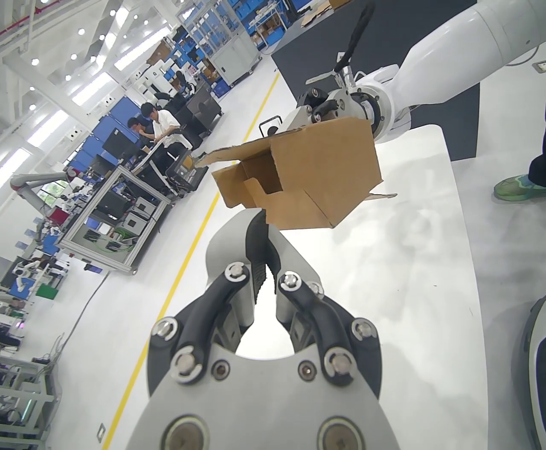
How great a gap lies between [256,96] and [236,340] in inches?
164.87

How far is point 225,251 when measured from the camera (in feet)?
0.323

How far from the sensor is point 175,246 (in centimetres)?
231.9

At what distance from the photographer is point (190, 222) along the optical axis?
95.38 inches

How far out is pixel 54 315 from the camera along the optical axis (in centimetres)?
385.7

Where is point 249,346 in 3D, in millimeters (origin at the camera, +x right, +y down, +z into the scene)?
(-37, 271, 455)

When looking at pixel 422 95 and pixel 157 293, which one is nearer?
pixel 422 95

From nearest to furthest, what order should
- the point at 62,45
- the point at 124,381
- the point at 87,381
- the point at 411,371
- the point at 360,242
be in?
the point at 411,371, the point at 360,242, the point at 124,381, the point at 87,381, the point at 62,45

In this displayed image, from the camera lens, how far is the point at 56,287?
472.9cm

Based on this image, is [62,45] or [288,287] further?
[62,45]

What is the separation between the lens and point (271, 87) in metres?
3.331

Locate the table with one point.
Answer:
(425,263)

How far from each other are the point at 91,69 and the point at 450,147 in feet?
25.690

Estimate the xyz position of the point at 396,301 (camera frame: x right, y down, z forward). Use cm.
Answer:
(22.0, 12.5, 33.5)

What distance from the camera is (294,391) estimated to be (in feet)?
0.176

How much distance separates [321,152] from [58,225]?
3.336m

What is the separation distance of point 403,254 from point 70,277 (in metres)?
6.564

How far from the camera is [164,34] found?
17.040 feet
